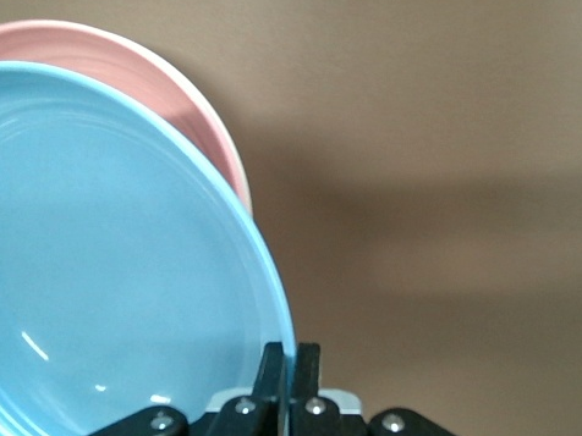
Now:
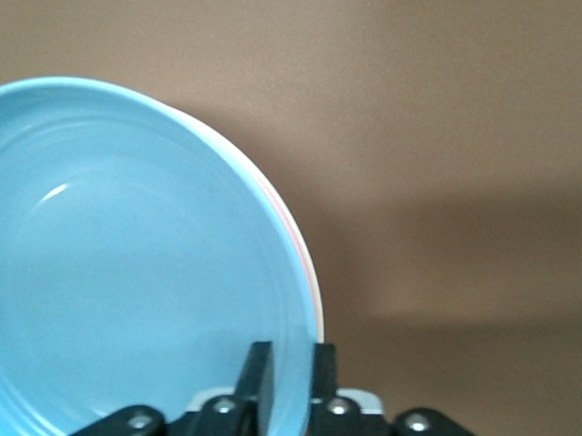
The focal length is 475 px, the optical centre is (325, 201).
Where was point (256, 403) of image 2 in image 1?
on the gripper
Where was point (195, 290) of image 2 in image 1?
[149, 196]
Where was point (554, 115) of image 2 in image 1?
[442, 73]
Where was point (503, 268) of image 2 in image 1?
[395, 192]
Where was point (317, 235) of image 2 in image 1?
[252, 158]
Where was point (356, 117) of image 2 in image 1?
[288, 64]
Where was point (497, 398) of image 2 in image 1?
[385, 294]
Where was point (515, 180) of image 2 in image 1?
[409, 123]
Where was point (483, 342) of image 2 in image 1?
[377, 250]
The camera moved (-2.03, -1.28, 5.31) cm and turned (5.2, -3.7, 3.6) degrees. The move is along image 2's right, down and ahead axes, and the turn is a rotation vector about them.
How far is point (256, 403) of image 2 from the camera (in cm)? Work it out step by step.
Match in image 1: it moves with the camera, so can't triangulate
Depth ≈ 12.7 cm
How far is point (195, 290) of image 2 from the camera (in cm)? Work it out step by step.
Match in image 1: (149, 196)
Lens distortion: small
Corrected for the turn = (149, 196) rotated by (-5.2, 3.7, -3.6) degrees = (184, 249)
Disparity in y = 249 - 290 = -41 px
Pixels from centre = 249 - 201 = 48 px
Depth = (focal length × move down - pixels from centre × move ahead) / disparity = (475 × (-1.28) - 48 × 5.31) / (-41) = (-608 - 254.88) / (-41) = -862.88 / (-41) = 21.0 cm
